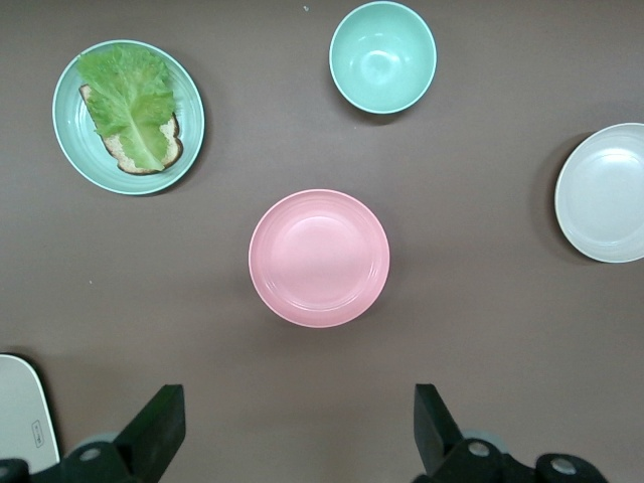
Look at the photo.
If the end effector should aim straight at the pink plate at pixel (319, 258), what in-plane move is needed, in metres?
0.001 m right, 0.009 m up
If the hand keeps moving straight where it points, how far until the fingertips are level with the pink plate at pixel (319, 258), in metres?
0.405 m
